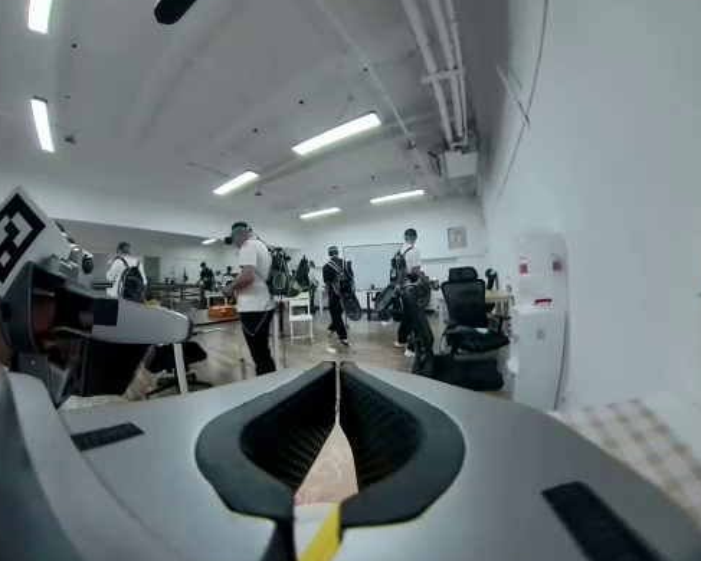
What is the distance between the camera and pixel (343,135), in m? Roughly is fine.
about 1.58 meters
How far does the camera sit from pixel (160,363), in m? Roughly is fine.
about 1.23 meters
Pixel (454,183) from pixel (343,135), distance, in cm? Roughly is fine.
about 183 centimeters
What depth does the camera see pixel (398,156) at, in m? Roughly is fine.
about 2.33 meters
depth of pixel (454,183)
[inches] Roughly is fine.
about 103 inches
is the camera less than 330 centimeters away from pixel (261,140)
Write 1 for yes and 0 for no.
1
